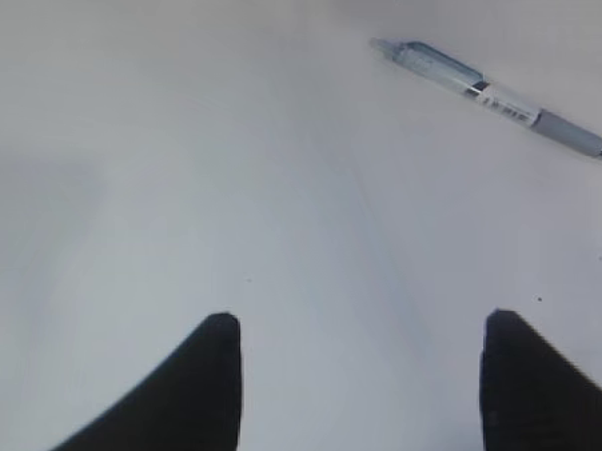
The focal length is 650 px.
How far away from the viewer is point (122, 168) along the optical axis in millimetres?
347

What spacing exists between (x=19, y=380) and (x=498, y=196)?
0.264 m

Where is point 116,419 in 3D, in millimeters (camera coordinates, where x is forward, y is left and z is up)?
(87, 23, -24)

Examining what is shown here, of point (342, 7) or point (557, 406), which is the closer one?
point (557, 406)

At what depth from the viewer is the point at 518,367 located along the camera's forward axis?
96 millimetres

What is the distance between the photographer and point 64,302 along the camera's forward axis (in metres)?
0.348

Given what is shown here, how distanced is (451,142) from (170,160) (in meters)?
0.150

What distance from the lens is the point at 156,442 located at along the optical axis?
8.1 centimetres

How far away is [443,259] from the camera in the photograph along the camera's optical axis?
35.0 centimetres

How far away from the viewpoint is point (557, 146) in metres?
0.350

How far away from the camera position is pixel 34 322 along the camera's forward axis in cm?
34.8

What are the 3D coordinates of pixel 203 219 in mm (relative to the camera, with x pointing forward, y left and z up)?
(348, 51, 3)

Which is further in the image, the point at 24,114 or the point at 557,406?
the point at 24,114

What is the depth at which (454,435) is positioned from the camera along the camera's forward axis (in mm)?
353

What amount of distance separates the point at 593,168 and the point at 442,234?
0.092m

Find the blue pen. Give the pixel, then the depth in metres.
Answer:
(503, 103), 0.346 metres

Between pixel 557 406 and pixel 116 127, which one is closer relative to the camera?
pixel 557 406

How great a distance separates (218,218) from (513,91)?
17.4 cm
